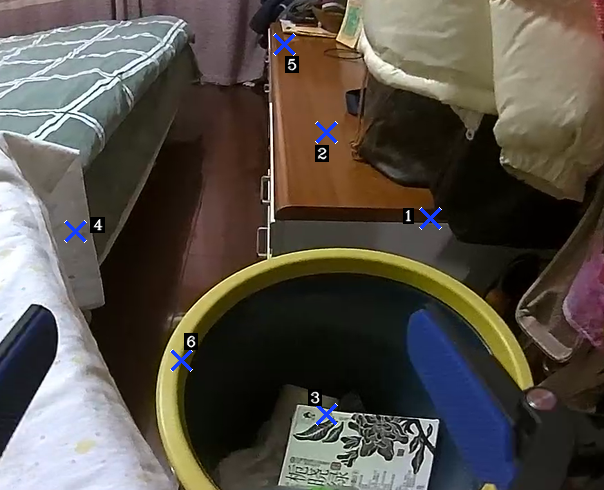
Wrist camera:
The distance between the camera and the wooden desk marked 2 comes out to eighty-three centimetres.
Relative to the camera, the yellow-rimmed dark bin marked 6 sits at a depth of twenty-four centimetres.
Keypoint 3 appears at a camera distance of thirty-two centimetres.
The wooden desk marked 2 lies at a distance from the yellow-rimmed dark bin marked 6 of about sixty-seven centimetres.
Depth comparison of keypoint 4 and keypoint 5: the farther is keypoint 5.
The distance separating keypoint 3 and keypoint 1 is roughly forty centimetres.
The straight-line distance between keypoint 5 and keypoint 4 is one hundred twenty-seven centimetres.
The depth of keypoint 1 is sixty-three centimetres.
